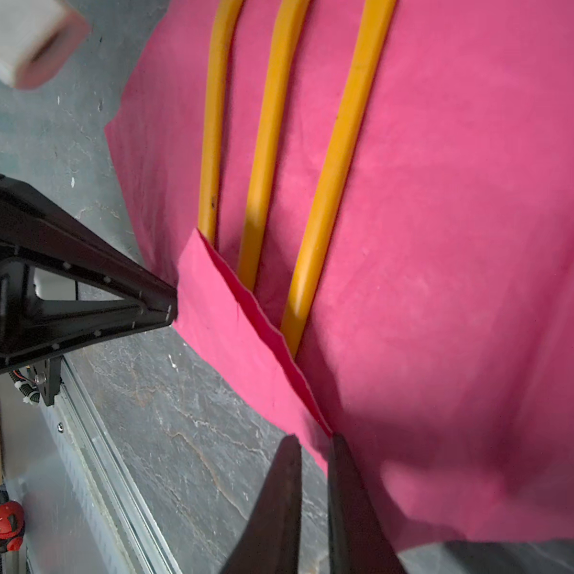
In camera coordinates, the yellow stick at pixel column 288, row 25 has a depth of 9.0 centimeters.
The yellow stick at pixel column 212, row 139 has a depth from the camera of 12.0 centimeters.
